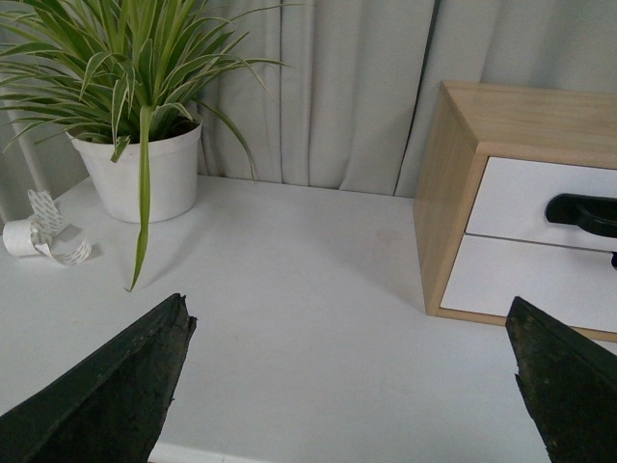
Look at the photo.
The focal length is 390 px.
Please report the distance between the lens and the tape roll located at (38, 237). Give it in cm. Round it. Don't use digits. fifty-two centimetres
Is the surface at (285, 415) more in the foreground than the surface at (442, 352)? yes
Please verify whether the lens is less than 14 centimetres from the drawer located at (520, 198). no
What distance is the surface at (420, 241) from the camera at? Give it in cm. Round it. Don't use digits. fifty-four centimetres
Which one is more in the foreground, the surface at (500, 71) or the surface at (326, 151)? the surface at (500, 71)
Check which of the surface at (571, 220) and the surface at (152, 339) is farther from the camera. the surface at (571, 220)
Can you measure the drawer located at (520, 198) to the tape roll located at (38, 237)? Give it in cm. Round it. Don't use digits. fifty-nine centimetres
